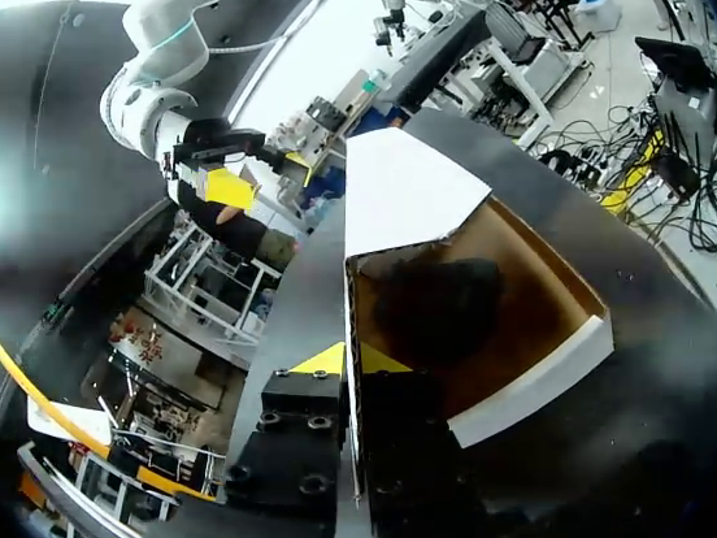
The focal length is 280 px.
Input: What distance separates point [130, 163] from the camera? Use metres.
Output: 2.717 m.
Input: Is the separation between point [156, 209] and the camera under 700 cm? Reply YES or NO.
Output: YES.
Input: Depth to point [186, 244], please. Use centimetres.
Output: 325.4 cm.
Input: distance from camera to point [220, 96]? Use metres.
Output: 3.609 m.
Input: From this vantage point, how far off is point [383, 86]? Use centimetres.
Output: 158.4 cm.
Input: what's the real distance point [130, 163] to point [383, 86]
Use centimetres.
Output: 366.7 cm.
